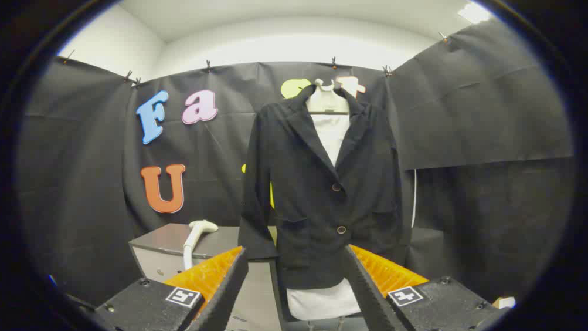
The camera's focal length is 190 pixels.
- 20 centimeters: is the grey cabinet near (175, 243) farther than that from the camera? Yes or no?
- Yes.
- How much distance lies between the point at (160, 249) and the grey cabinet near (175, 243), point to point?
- 6.8 centimeters.
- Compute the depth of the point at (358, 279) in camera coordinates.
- 9.5 centimeters.
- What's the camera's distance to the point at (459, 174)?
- 63.2 centimeters.
